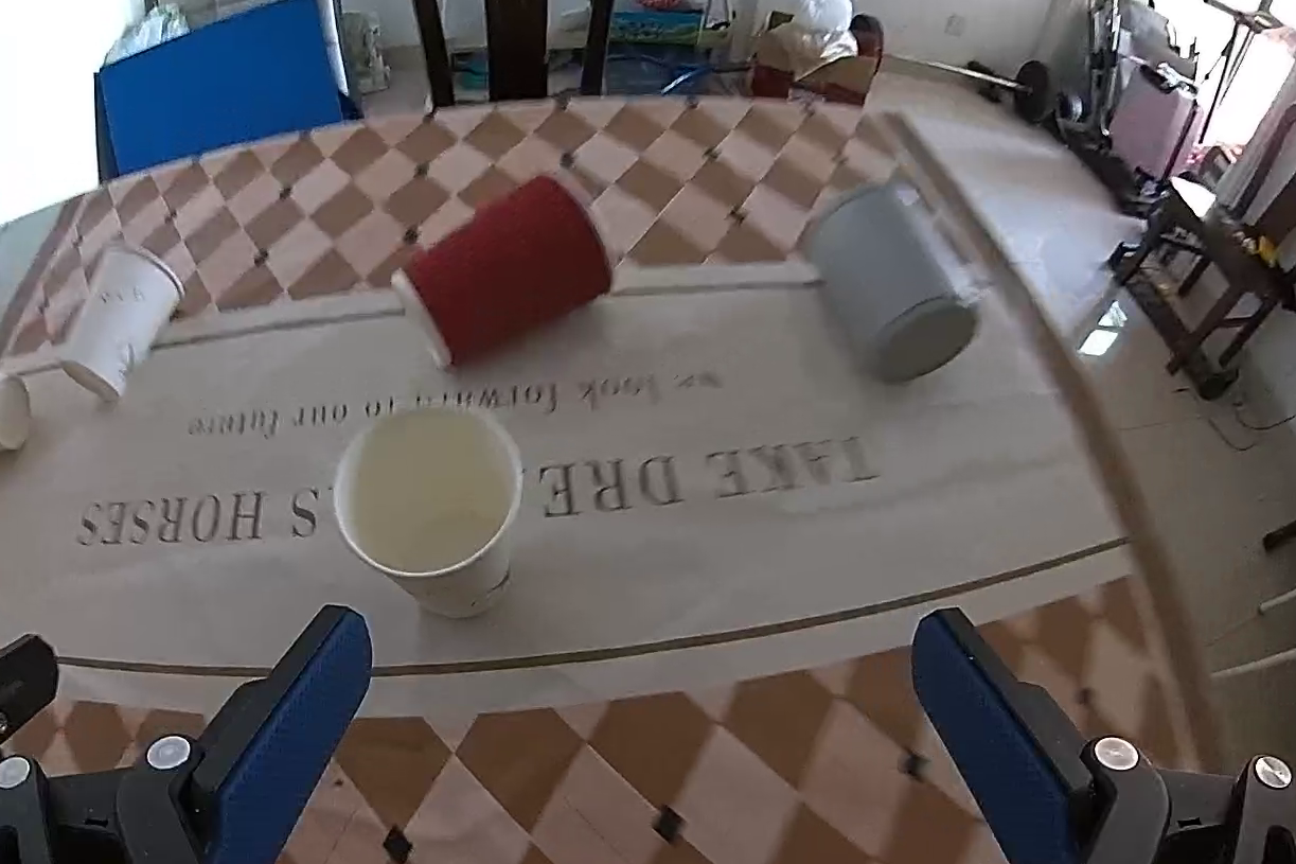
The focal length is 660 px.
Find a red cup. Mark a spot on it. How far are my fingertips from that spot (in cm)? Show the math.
Where the fingertips would meet: at (644, 606), depth ≈ 12.9 cm
Red cup: at (524, 262), depth ≈ 33.7 cm
Ahead = object depth - fingertip depth = 33.7 - 12.9 = 20.8 cm
Right of the fingertips ≈ -6.2 cm
Down from the fingertips ≈ -12.3 cm
Straight-line distance = √(ahead² + right² + down²) = √(20.8² + (-6.2)² + (-12.3)²) = 24.9 cm
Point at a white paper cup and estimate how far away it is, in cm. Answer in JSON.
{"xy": [429, 482], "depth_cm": 25.5}
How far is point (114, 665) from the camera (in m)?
0.249
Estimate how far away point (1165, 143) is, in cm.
171.7
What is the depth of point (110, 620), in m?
0.262
